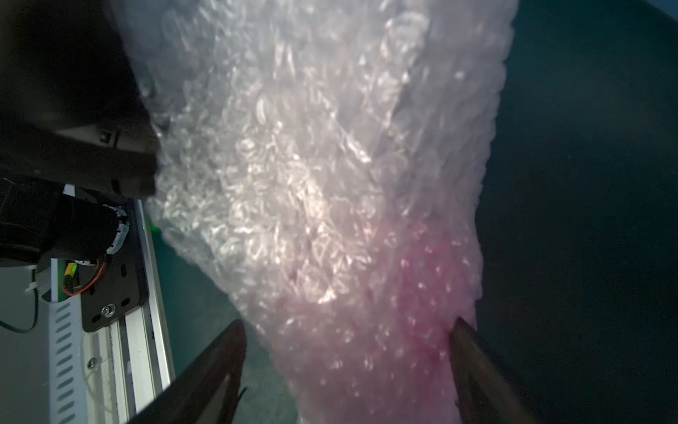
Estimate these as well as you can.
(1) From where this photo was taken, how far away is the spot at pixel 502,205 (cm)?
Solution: approx. 26.9 cm
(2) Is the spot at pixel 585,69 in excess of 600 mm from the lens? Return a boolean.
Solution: false
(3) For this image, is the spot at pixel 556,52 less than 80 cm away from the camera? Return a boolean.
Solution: true
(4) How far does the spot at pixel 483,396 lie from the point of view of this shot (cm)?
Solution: approx. 8.1 cm
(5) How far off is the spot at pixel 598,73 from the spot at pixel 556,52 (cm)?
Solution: approx. 5.5 cm
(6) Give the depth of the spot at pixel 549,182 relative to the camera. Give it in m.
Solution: approx. 0.270 m
